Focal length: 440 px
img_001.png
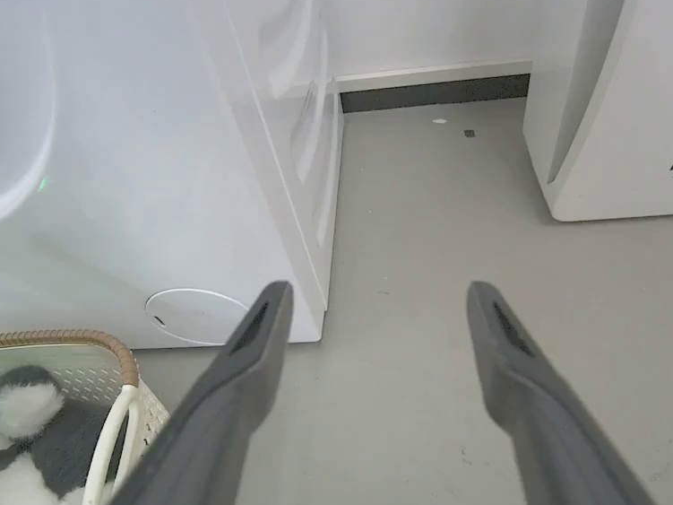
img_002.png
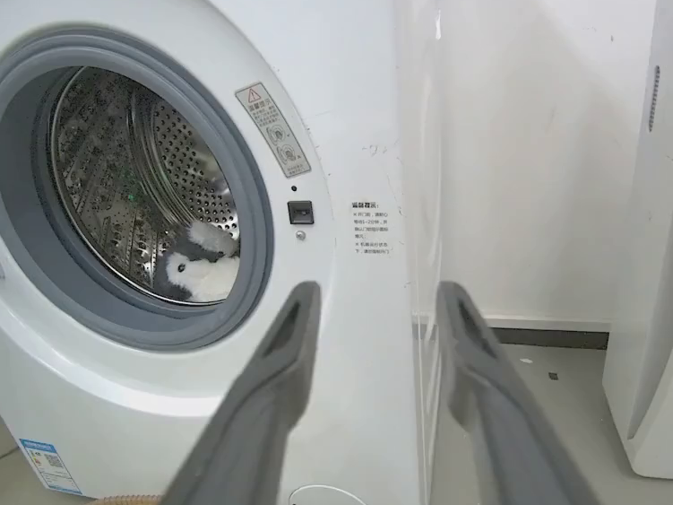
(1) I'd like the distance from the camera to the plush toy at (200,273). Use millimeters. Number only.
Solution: 640
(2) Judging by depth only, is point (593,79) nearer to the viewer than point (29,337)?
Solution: no
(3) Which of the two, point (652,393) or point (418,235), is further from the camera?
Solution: point (652,393)
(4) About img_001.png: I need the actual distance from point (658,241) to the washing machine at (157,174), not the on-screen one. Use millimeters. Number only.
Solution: 580
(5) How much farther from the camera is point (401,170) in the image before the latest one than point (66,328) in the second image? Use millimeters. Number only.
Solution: 151
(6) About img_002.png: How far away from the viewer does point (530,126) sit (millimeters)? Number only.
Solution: 760
